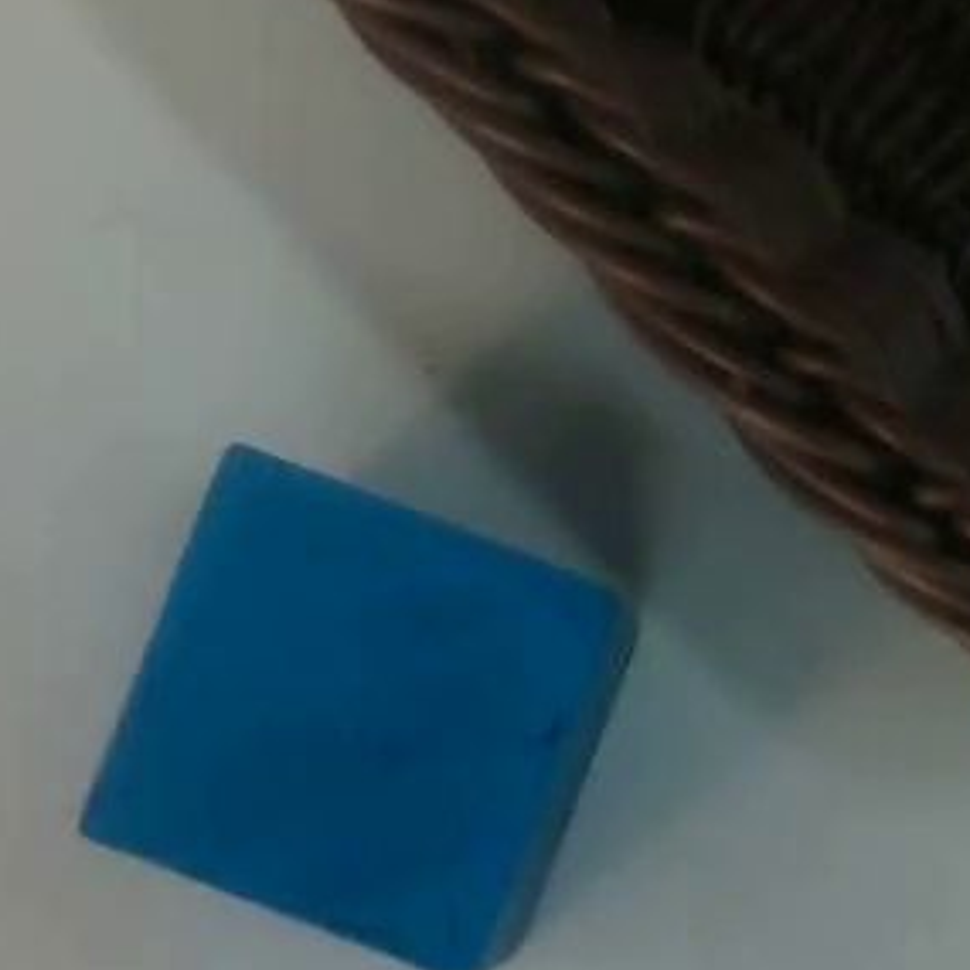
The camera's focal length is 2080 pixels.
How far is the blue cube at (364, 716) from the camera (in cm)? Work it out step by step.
Physical span ≈ 4.8 cm
Edge pixels: (289, 912), (442, 518)
Span in pixels = √((442 − 289)² + (912 − 518)²) = 423 px
Distance from the camera = focal length × physical span ÷ span in pixels = 2080 × 4.8 ÷ 423 = 23.6 cm
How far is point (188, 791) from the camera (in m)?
0.238
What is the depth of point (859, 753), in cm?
28.3
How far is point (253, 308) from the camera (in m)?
0.290
